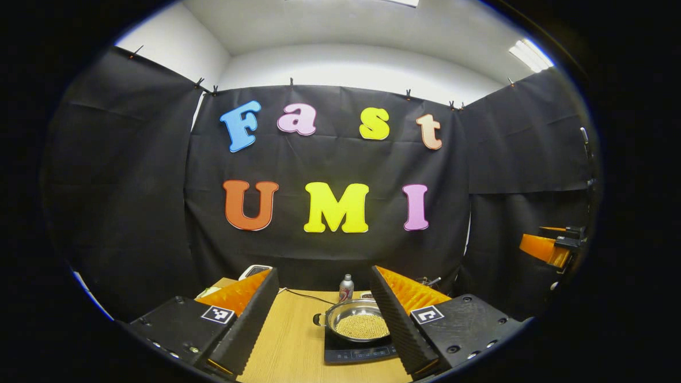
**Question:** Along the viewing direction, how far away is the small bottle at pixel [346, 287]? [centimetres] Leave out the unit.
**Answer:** 67.5

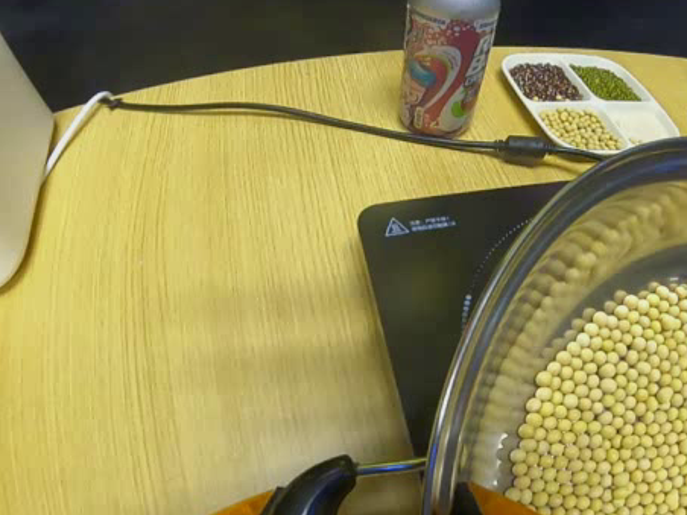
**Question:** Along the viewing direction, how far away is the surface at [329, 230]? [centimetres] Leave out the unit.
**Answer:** 24.8

